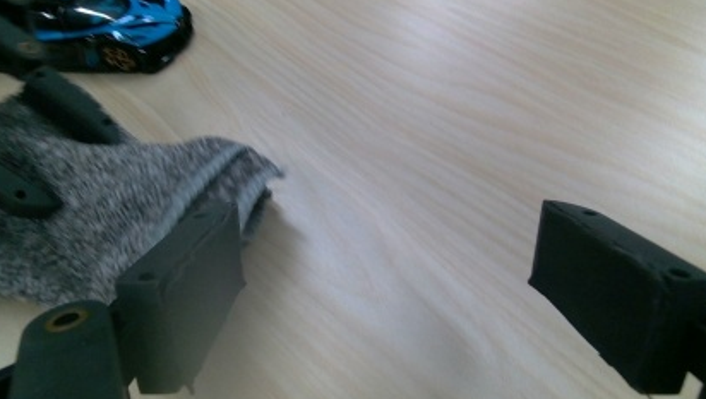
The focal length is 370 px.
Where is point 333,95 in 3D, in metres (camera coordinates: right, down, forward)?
(-0.011, -0.061, 0.217)

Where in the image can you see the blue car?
(110, 23)

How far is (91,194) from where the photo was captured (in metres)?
0.142

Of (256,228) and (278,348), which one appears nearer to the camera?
(278,348)

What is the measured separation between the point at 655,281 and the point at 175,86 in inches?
9.59

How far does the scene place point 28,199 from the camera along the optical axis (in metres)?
0.128

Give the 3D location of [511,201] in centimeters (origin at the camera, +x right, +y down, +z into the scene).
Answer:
(7.5, 0.1, 17.6)

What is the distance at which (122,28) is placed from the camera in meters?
0.227

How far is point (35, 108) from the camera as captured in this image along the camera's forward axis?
5.88 inches

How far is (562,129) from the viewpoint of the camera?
196 millimetres

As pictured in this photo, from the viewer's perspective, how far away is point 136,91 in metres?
0.226

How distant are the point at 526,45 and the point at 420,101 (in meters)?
0.085

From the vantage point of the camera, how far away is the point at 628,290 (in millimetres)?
69

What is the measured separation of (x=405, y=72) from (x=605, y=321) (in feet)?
0.595

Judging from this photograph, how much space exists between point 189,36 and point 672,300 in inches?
10.94

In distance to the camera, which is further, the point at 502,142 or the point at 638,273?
the point at 502,142

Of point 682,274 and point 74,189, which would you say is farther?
point 74,189

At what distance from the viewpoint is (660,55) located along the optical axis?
8.72 inches
